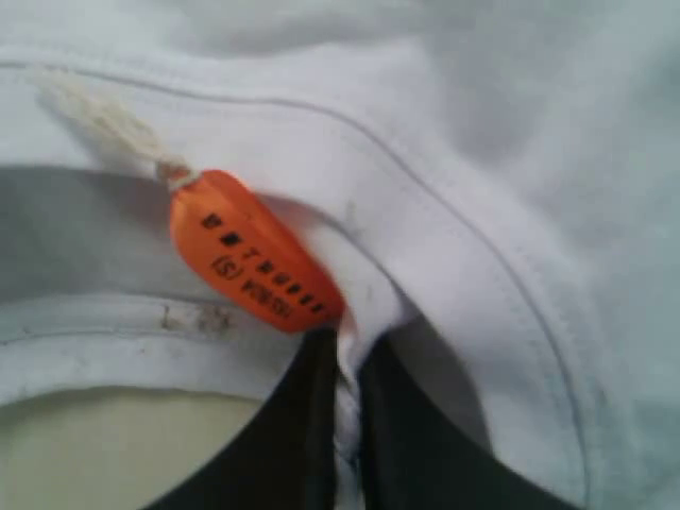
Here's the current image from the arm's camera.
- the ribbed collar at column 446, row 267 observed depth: 10.8 cm.
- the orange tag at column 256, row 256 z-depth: 9.9 cm.
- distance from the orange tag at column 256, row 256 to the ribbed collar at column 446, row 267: 3.9 cm.
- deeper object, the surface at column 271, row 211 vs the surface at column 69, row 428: The surface at column 69, row 428.
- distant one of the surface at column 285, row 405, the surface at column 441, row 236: The surface at column 441, row 236.
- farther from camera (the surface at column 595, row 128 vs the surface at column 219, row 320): The surface at column 219, row 320.
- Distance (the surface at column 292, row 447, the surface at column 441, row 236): 5.5 cm.
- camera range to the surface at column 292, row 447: 7.2 cm.
